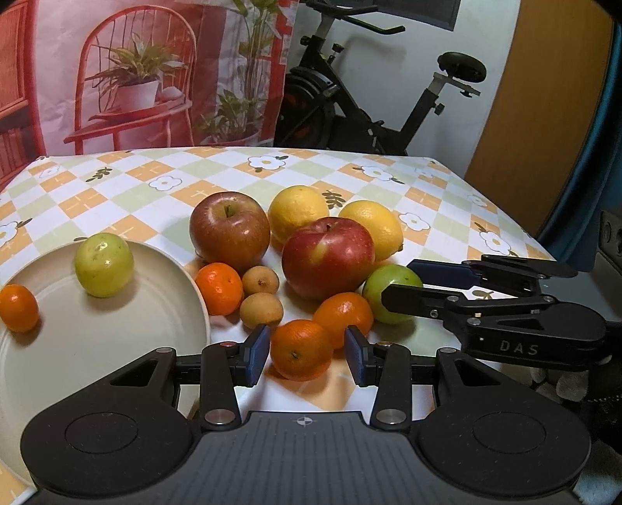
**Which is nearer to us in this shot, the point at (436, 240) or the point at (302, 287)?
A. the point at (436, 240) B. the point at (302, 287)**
B. the point at (302, 287)

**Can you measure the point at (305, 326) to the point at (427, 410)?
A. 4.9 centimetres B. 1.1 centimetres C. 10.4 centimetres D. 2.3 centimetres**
C. 10.4 centimetres

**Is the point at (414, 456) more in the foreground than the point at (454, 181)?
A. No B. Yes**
B. Yes

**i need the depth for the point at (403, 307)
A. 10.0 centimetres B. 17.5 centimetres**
B. 17.5 centimetres

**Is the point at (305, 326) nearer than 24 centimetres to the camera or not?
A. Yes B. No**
A. Yes

